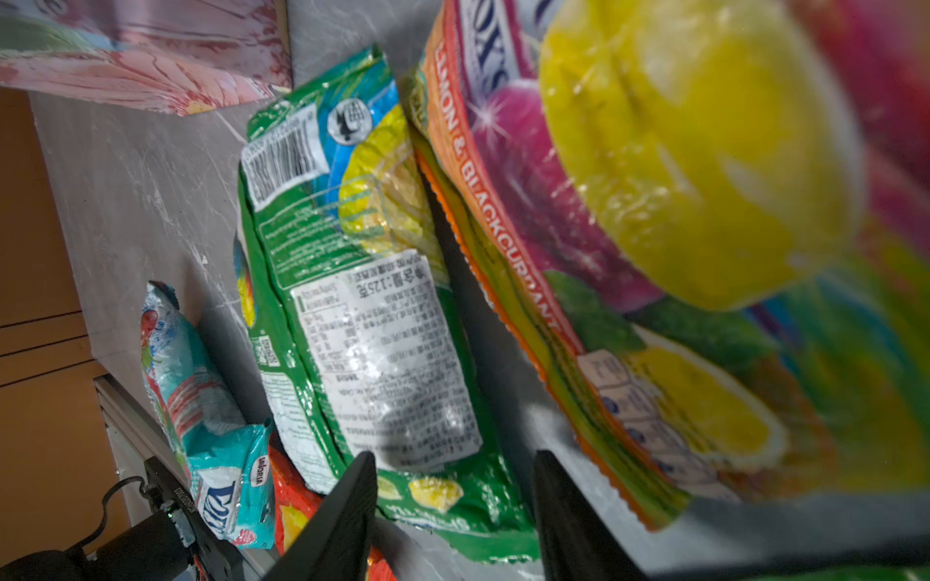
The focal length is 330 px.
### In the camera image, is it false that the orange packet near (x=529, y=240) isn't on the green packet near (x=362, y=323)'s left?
no

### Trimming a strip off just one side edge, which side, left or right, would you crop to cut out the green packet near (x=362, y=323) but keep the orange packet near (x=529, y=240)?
left

